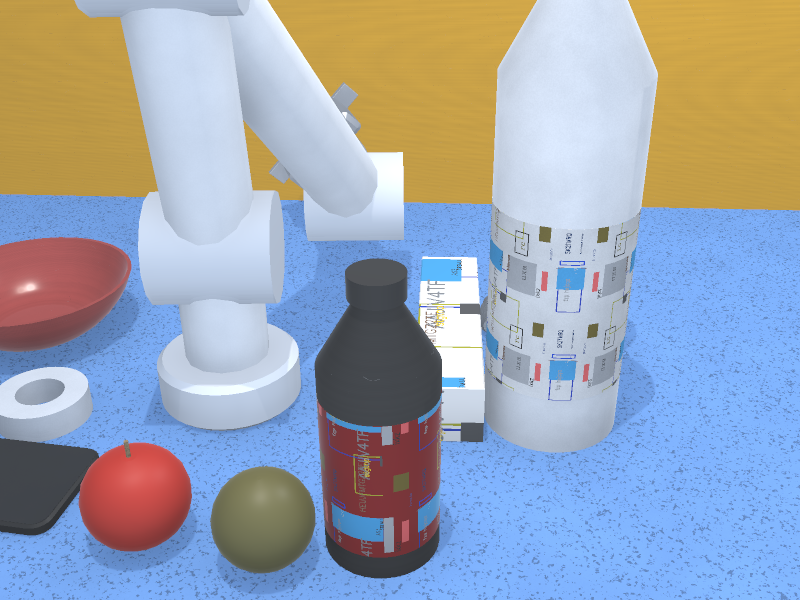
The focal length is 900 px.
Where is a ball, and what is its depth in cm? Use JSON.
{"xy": [263, 519], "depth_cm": 45.2}
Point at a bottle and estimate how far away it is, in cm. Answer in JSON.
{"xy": [379, 428], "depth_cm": 43.2}
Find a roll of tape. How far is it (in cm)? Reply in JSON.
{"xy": [46, 415], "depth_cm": 58.0}
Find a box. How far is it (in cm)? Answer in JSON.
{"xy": [455, 342], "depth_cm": 61.1}
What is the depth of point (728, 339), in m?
0.694
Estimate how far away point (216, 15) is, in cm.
46.2
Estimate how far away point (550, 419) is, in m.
0.560
